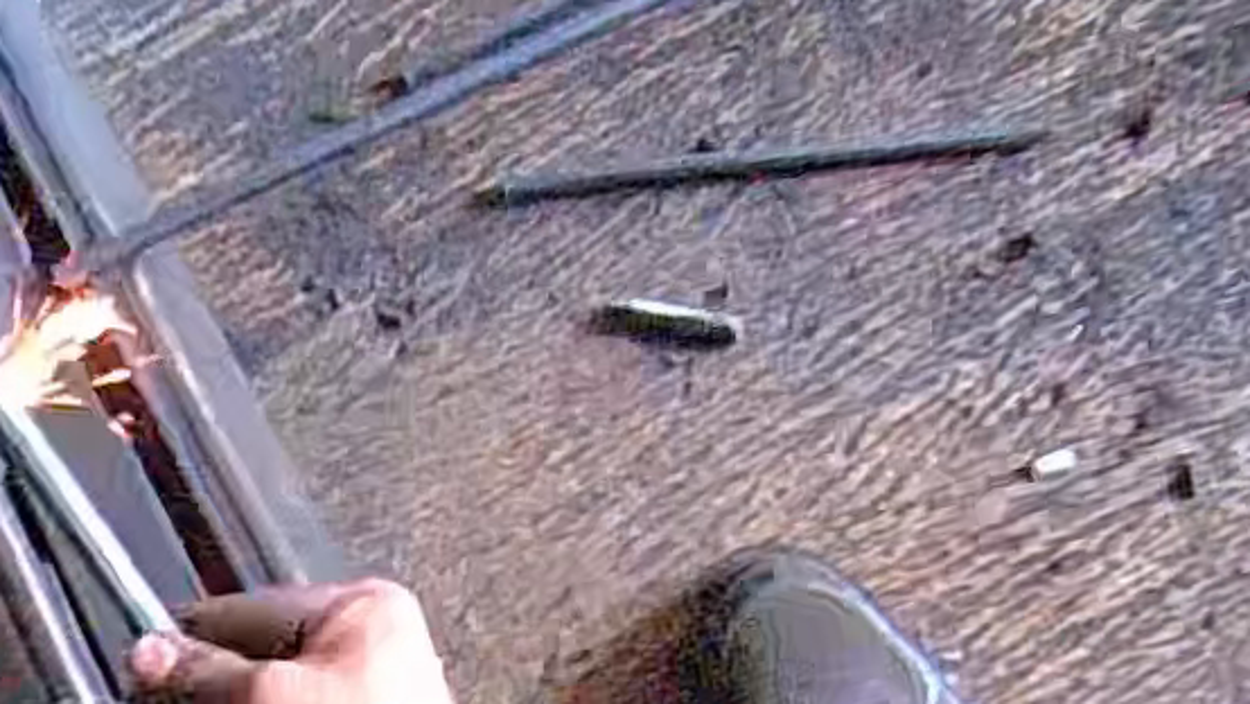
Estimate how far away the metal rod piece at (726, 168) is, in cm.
64.7
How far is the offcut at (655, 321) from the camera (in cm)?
61.7
